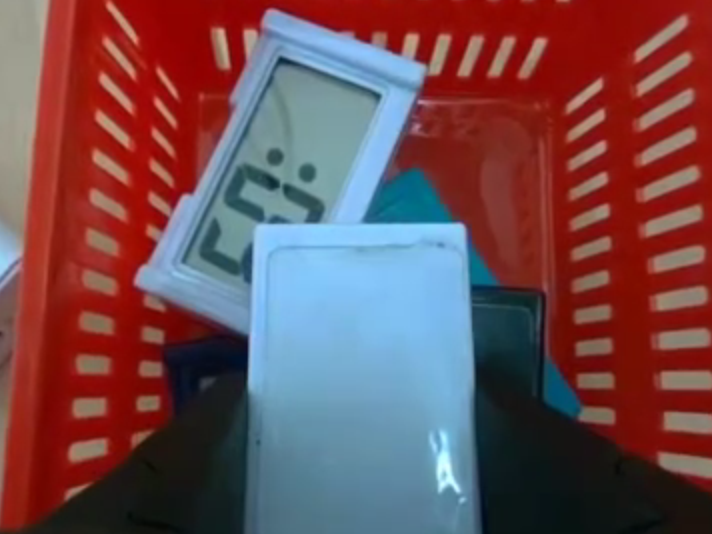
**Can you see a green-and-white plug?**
No.

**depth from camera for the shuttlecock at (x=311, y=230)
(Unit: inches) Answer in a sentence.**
I'd need a view that shows the shuttlecock, and this one doesn't.

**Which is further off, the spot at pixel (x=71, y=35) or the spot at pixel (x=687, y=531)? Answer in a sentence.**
The spot at pixel (x=71, y=35) is the farther one.

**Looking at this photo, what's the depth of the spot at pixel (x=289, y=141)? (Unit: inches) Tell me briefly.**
About 5.0 inches from the camera.

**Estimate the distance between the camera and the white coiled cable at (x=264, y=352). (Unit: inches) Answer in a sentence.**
I don't see a white coiled cable.

